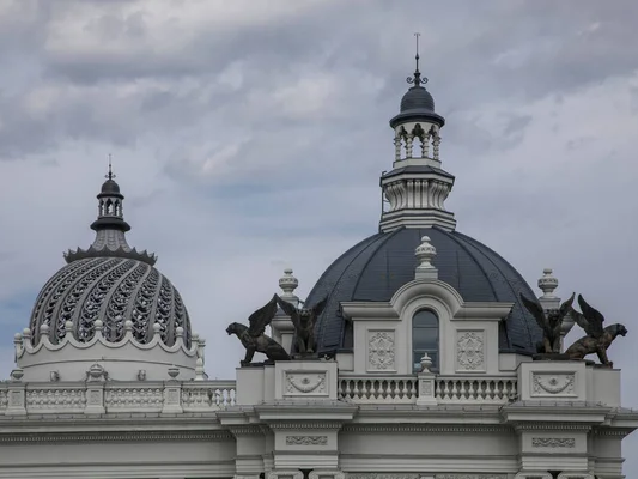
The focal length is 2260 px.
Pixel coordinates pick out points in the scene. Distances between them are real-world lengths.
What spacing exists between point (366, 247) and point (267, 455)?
349 inches

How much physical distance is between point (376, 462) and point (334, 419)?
1.85 meters

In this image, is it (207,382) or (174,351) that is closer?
(207,382)

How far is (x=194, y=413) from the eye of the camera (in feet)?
204

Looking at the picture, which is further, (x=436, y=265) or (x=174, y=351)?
(x=174, y=351)

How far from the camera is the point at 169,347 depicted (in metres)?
78.0

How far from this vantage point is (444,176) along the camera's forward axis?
230 ft

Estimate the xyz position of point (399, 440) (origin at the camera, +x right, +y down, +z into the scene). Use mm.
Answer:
(2195, 5486, 61826)

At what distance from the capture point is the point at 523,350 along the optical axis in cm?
6428

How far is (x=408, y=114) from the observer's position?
2764 inches

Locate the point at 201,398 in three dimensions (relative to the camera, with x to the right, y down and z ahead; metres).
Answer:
(-3.27, 4.41, 62.86)

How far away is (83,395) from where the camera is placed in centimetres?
6284

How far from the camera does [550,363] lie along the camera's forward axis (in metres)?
61.5

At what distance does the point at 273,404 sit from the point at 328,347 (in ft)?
14.2

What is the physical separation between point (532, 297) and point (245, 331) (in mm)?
9422

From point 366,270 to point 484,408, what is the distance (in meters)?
6.46

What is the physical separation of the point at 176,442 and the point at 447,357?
25.7 feet

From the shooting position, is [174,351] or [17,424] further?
[174,351]

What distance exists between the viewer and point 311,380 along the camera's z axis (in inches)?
2419

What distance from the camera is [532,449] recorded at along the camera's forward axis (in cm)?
6103

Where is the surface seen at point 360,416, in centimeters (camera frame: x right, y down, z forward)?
(114, 480, 6144)
